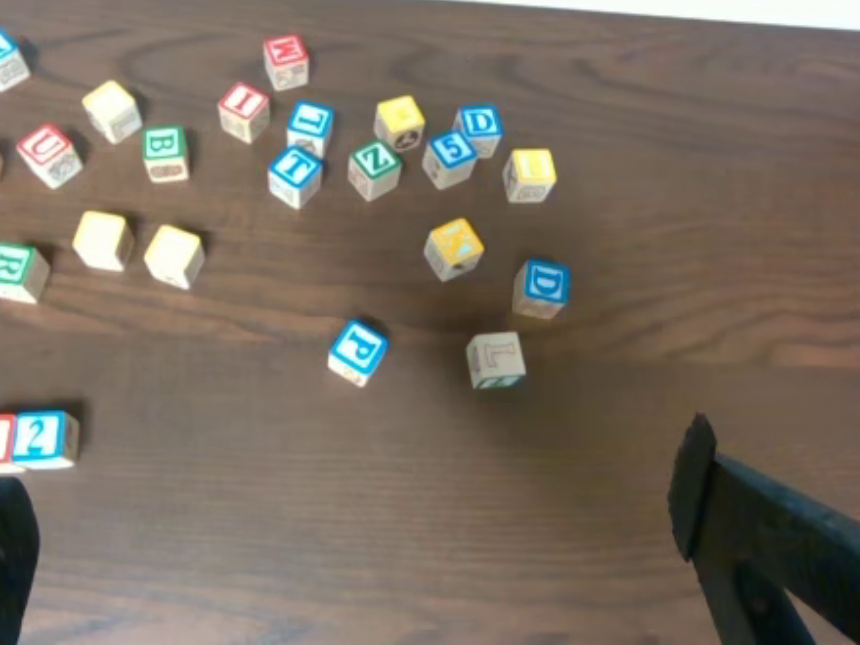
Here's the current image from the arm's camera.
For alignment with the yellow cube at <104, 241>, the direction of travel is left.
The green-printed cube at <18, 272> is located 0.40 m from the end effector's fingertips.
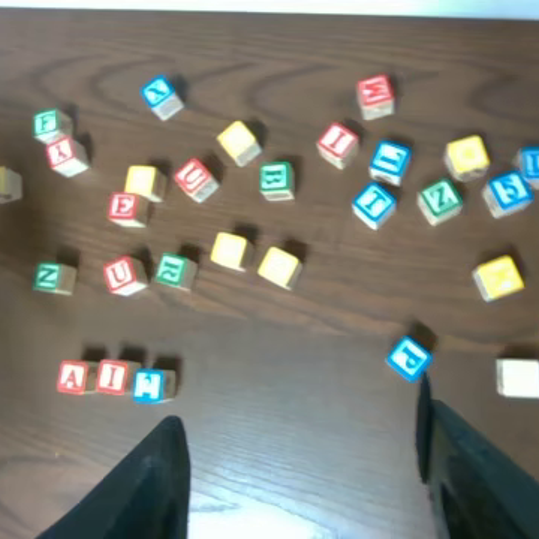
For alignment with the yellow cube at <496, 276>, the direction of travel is right.
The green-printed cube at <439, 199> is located 0.40 m from the end effector's fingertips.
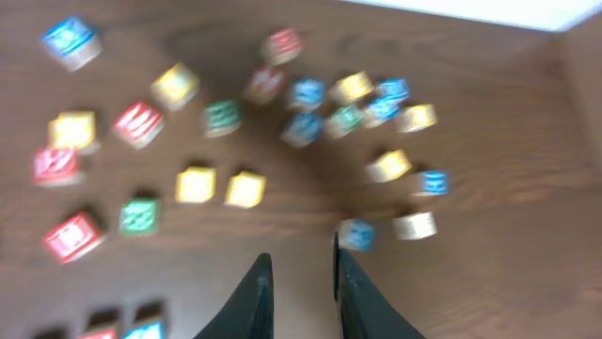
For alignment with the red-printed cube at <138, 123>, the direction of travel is left.
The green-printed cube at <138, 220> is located 0.26 m from the end effector's fingertips.
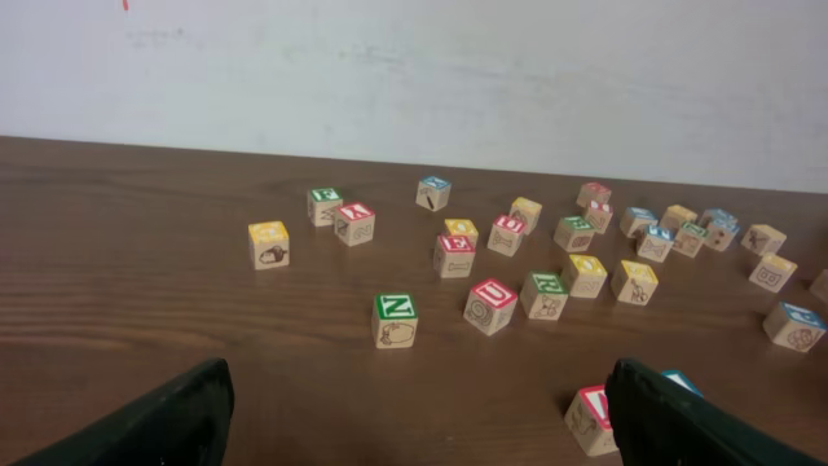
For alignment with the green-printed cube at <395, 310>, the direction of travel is left.
